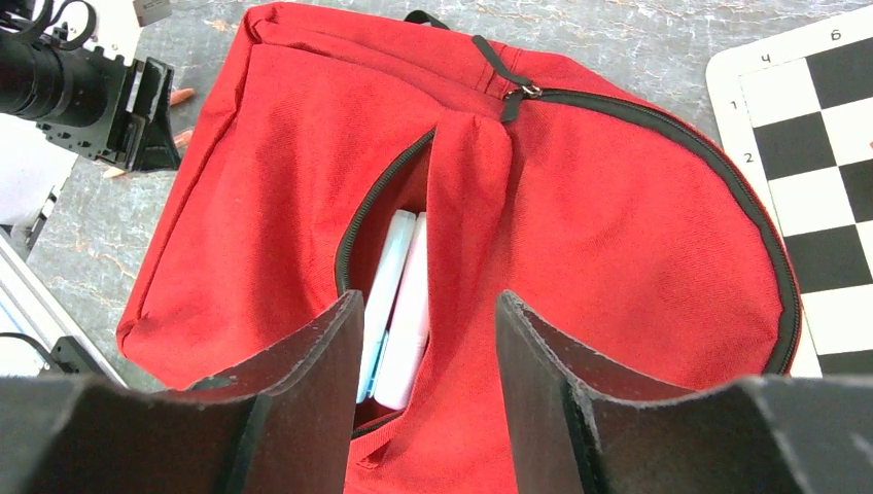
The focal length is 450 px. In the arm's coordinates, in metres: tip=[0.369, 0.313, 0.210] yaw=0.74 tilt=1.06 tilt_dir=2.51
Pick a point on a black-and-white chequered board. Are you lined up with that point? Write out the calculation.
Black-and-white chequered board: pixel (790, 82)
Going straight down, the gripper lands at: (519, 304)
Offset right in the image ≈ 0.180 m
Offset up in the image ≈ 0.141 m
Image right, in the arm's axes = (cos(yaw), sin(yaw)) = (cos(0.74), sin(0.74)) = (0.738, 0.674)
Image up, in the arm's axes = (-sin(yaw), cos(yaw)) = (-0.674, 0.738)
Move = offset right × image right + offset up × image up = 0.180 × (0.738, 0.674) + 0.141 × (-0.674, 0.738) = (0.038, 0.225) m
Goal = tip + move = (0.369, 0.313) + (0.038, 0.225) = (0.407, 0.538) m
Distance to move = √(0.038² + 0.225²) = 0.228 m
Lined up (within 0.02 m)? 0.228 ≥ 0.02, so no
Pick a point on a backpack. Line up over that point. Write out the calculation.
Backpack: pixel (377, 115)
Going straight down, the gripper lands at: (519, 304)
Offset right in the image ≈ -0.061 m
Offset up in the image ≈ 0.108 m
Image right, in the arm's axes = (cos(yaw), sin(yaw)) = (cos(0.74), sin(0.74)) = (0.738, 0.674)
Image up, in the arm's axes = (-sin(yaw), cos(yaw)) = (-0.674, 0.738)
Move = offset right × image right + offset up × image up = -0.061 × (0.738, 0.674) + 0.108 × (-0.674, 0.738) = (-0.118, 0.039) m
Goal = tip + move = (0.369, 0.313) + (-0.118, 0.039) = (0.251, 0.352) m
Distance to move = √((-0.118)² + 0.039²) = 0.124 m
Lined up before moving (within 0.02 m)? 0.124 ≥ 0.02, so no
